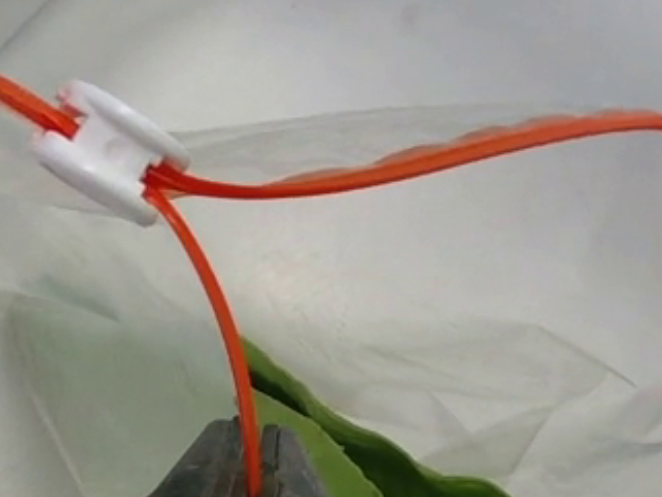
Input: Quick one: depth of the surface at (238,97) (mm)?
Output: 449 millimetres
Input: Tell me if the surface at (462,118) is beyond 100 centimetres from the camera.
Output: no
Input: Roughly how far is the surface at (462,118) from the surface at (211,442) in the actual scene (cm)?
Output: 40.1 centimetres
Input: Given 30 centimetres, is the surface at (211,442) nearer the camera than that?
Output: yes
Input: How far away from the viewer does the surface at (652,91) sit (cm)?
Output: 59.3 centimetres
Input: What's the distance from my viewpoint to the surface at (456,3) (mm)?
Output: 545 millimetres
